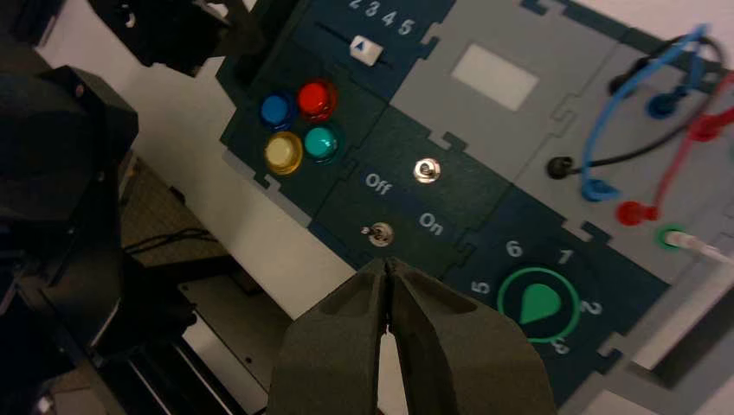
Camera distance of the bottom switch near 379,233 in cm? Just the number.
25.7

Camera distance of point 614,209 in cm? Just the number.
20.9

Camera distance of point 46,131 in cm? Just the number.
28.8

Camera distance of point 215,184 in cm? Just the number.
41.9

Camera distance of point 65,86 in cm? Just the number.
33.7

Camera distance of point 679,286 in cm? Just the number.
19.8

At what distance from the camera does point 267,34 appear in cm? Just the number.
29.4

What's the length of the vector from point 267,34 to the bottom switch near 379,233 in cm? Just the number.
18.4

